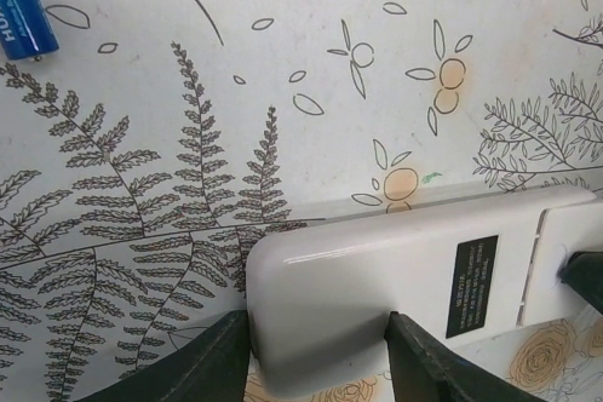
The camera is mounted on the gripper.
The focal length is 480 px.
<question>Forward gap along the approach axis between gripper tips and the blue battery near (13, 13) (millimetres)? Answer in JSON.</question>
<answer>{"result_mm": 14}</answer>
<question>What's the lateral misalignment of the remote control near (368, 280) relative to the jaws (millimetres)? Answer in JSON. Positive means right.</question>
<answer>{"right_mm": 15}</answer>
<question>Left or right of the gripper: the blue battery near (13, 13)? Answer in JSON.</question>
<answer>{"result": "left"}</answer>
